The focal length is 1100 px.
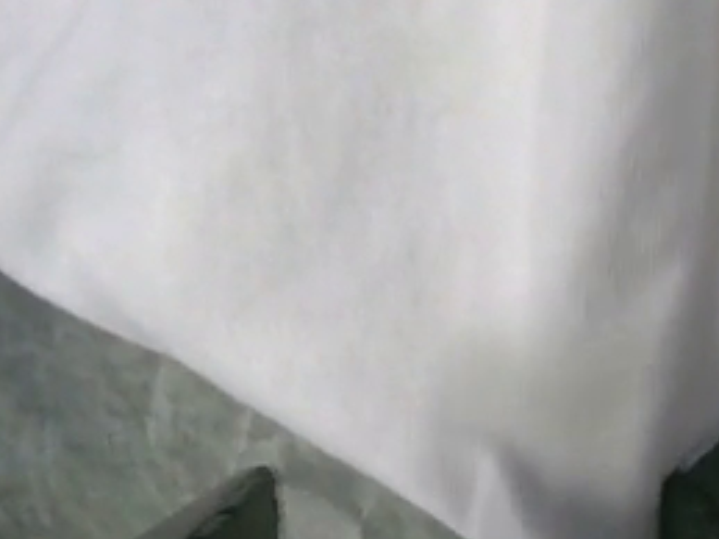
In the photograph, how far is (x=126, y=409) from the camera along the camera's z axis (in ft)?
0.894

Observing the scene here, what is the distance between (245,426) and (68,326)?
2.98 inches

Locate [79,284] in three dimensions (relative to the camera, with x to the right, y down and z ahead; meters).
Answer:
(-0.052, 0.003, 0.212)

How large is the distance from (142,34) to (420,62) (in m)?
0.055

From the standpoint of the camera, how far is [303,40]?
151 mm

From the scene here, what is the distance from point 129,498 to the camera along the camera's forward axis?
0.288 m

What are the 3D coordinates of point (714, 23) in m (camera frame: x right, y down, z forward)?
(0.035, -0.024, 0.107)

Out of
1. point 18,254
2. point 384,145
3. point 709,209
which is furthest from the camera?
point 18,254

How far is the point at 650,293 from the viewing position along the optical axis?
11.9 centimetres

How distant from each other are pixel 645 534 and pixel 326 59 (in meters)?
0.075

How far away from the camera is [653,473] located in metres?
0.128

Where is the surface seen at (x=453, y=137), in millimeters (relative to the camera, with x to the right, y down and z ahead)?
(12, -16, 137)

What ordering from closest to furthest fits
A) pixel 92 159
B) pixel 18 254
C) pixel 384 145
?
1. pixel 384 145
2. pixel 92 159
3. pixel 18 254

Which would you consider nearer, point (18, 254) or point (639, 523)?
point (639, 523)

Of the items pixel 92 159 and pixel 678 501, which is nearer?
pixel 678 501

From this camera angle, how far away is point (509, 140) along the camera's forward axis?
0.424 ft

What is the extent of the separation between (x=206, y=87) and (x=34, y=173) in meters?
0.059

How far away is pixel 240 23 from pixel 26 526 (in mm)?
252

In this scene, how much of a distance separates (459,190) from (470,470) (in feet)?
0.125

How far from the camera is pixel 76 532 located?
0.328m

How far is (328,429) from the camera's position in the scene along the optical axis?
169 millimetres

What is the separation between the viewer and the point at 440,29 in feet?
0.443

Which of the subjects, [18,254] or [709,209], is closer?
[709,209]
